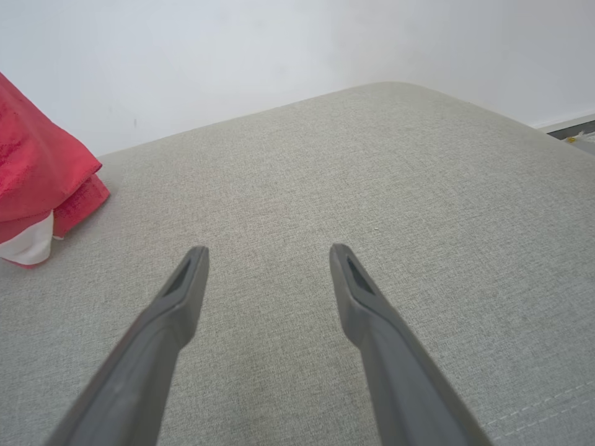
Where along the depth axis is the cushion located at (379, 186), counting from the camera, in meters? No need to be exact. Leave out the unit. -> 0.26
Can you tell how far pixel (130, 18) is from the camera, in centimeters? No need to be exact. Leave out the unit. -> 52
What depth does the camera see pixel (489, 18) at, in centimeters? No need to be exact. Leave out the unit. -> 65
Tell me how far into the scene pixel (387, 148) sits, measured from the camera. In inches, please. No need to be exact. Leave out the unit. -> 12
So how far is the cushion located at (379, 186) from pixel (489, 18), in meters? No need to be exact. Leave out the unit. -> 0.65
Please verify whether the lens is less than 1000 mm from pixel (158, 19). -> Yes.
